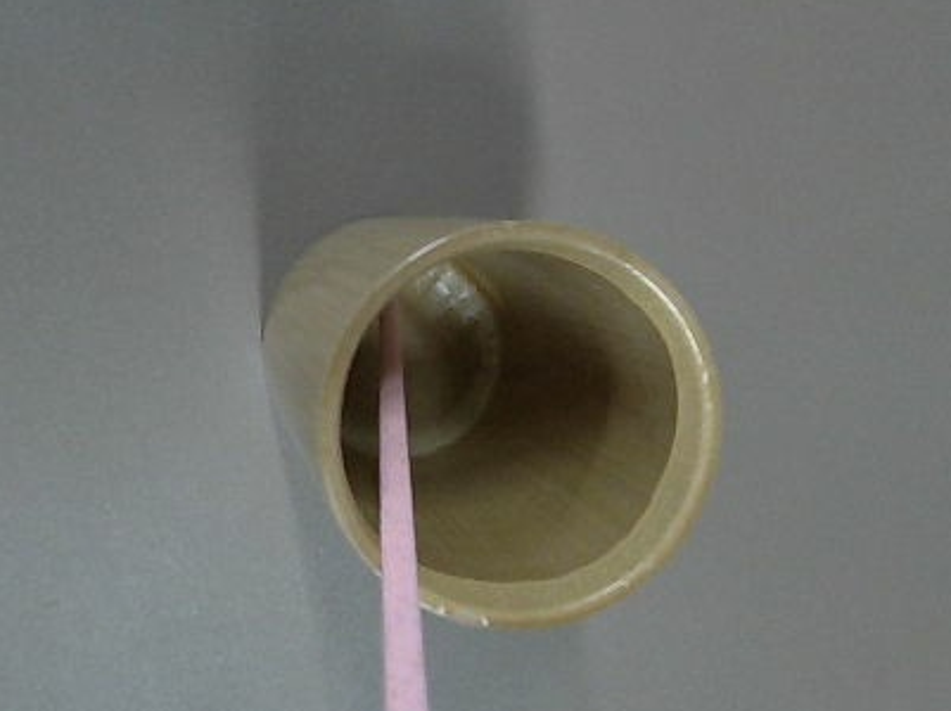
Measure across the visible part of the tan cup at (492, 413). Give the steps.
True span ≈ 7.9 cm
Endpoints: (492, 221), (492, 626)
Span in the image = 626 - 221 = 405 px
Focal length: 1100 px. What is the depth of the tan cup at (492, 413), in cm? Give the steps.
Depth = focal length × true span / span in the image = 1100 × 7.9 / 405 = 21.5 cm
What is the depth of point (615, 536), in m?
0.227
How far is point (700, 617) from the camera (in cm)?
36.2
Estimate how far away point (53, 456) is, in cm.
32.6
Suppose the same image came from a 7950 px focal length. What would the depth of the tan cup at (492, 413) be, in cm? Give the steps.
Depth = focal length × true span / span in the image = 7950 × 7.9 / 405 = 155.1 cm
